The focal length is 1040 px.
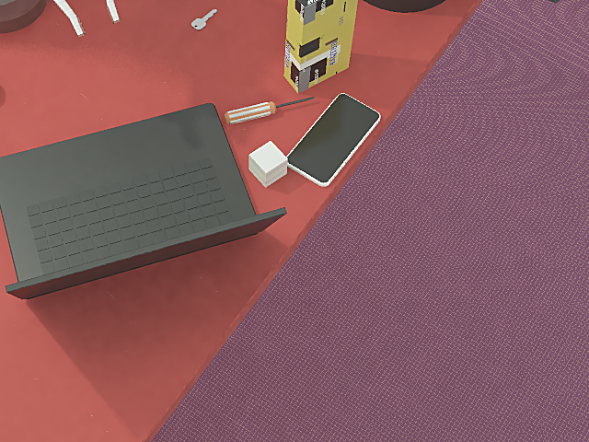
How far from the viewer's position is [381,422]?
2.252 meters

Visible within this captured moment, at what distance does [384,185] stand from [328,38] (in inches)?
43.65

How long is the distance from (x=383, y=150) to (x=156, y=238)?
4.221ft

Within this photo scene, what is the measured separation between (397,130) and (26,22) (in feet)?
4.125

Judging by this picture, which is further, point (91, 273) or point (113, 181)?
point (113, 181)

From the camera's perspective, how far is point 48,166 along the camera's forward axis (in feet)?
4.743

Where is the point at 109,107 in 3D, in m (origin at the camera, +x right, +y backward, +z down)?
(-0.272, -1.514, -0.167)

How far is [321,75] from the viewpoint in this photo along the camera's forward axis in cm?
153.7

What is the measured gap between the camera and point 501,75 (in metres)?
2.730

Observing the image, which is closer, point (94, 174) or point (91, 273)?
point (91, 273)

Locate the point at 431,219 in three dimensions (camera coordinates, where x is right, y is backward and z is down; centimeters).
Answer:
(32.9, -250.7, -0.3)

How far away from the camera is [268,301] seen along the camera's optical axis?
2.382 meters

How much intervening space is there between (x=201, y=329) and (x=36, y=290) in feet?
0.726

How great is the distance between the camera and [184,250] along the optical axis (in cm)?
132.1

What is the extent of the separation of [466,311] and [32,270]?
4.178ft

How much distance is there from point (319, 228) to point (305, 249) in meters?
0.066

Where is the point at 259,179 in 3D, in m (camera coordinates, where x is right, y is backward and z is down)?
(-0.049, -1.456, -0.059)

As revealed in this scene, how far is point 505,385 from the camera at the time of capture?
2307 millimetres

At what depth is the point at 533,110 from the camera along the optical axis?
105.45 inches

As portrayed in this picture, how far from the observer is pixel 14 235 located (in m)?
1.390
